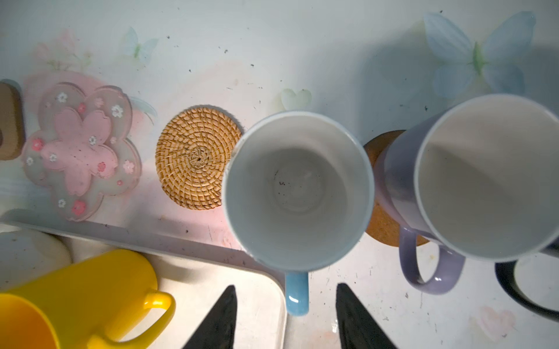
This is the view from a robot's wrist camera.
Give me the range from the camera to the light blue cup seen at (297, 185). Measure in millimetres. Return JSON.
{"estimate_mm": 215}
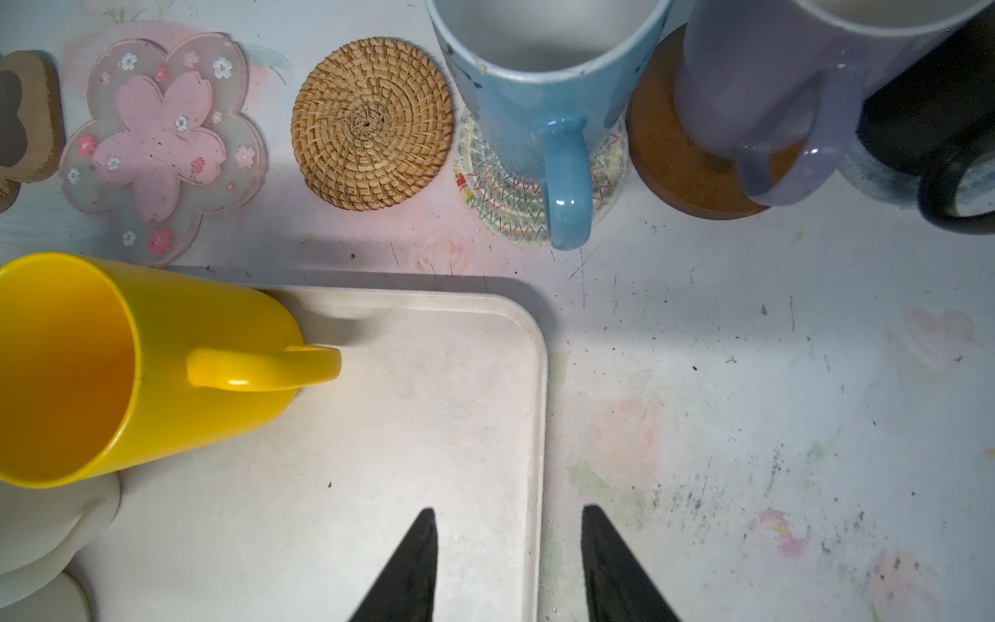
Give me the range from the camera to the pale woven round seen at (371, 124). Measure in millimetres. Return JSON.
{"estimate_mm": 227}
